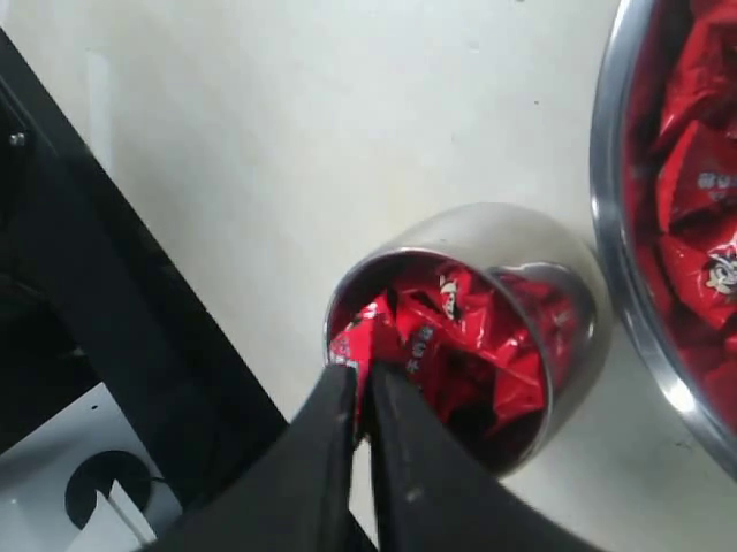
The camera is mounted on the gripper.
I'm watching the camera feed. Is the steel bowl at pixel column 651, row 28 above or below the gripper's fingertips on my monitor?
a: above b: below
a
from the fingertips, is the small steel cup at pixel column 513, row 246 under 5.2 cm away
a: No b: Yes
a
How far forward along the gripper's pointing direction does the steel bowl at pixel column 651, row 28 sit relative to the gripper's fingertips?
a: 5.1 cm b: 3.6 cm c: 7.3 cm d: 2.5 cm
a
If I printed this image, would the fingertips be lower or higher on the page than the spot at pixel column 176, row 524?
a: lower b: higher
b
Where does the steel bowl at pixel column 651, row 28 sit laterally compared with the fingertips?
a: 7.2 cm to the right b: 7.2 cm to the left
a
